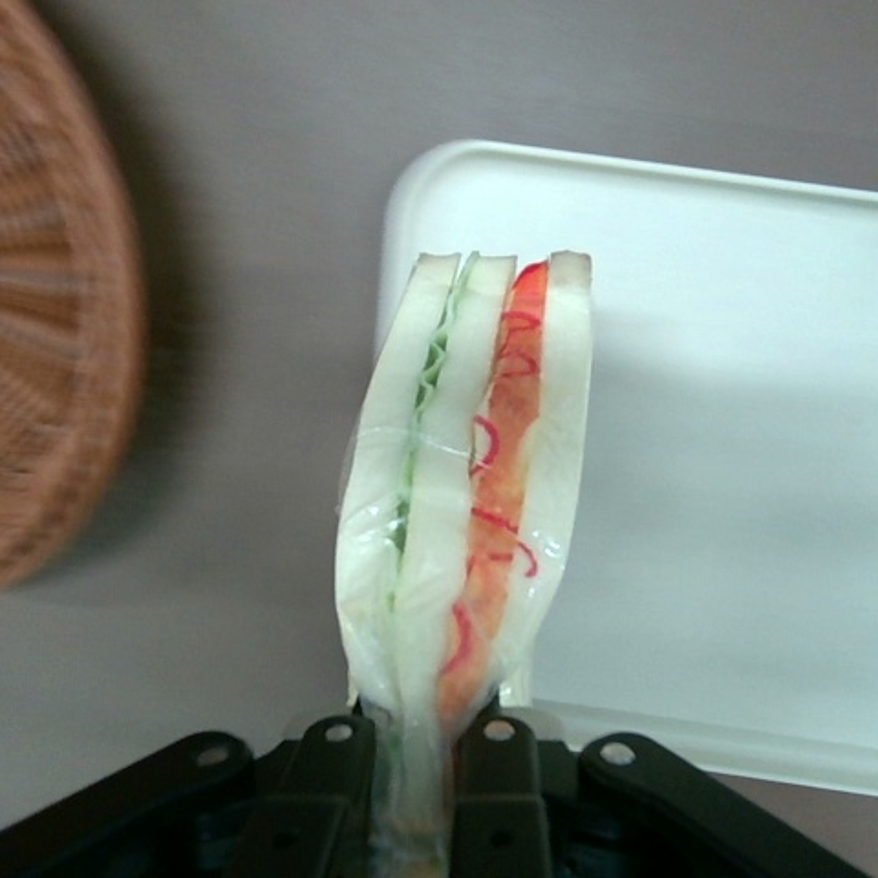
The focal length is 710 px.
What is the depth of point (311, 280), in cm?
29.6
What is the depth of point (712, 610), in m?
0.326
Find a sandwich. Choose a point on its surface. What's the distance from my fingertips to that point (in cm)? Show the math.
Where the fingertips would meet: at (440, 675), depth ≈ 16.3 cm
Sandwich: at (467, 494), depth ≈ 14.8 cm
Ahead = object depth - fingertip depth = 14.8 - 16.3 = -1.5 cm
Right of the fingertips ≈ 0.7 cm
Down from the fingertips ≈ -4.3 cm
Distance = √(ahead² + right² + down²) = √((-1.5)² + 0.7² + (-4.3)²) = 4.6 cm
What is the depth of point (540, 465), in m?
0.148
